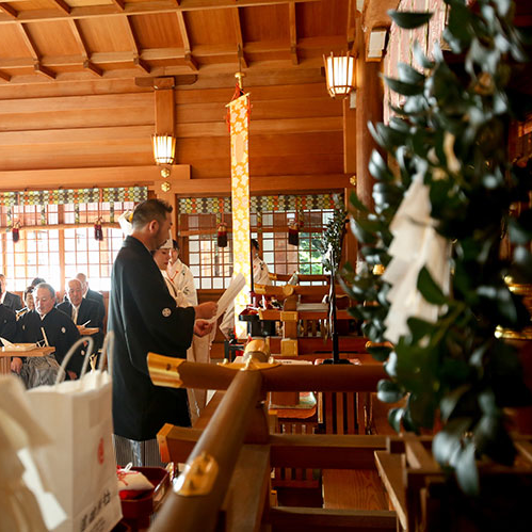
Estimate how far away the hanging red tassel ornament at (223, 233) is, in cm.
926.6
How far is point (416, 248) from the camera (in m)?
0.776
